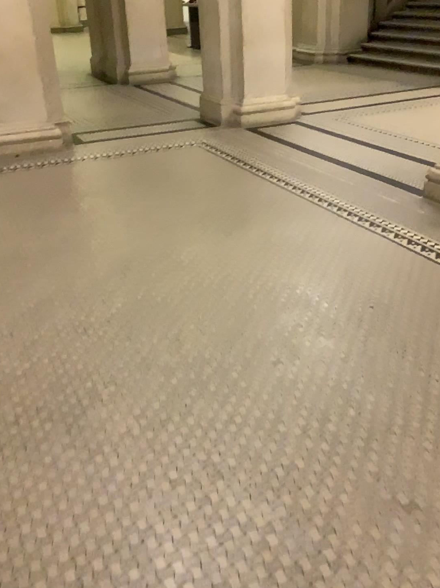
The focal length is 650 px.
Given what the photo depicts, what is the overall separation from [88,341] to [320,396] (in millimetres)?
1110

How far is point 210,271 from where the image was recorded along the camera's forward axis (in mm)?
3640

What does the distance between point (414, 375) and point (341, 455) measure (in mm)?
602

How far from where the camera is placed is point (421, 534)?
1.88m

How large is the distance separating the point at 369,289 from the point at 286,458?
1.41 meters

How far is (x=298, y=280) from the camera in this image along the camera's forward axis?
3.48 meters

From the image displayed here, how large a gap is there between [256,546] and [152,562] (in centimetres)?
29

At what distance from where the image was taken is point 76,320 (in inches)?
125

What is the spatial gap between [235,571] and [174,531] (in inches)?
9.2

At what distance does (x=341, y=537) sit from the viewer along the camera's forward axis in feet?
6.16

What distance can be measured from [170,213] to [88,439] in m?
2.50

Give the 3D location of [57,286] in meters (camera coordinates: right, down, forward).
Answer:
(-0.88, -0.04, 3.55)

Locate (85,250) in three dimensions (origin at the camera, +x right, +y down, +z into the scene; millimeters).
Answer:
(-827, -270, 4024)

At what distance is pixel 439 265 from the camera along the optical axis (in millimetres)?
3619

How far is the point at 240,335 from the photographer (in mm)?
2967

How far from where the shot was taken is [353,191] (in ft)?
15.8

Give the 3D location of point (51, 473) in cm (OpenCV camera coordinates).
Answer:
(-56, 60, 220)

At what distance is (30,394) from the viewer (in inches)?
104
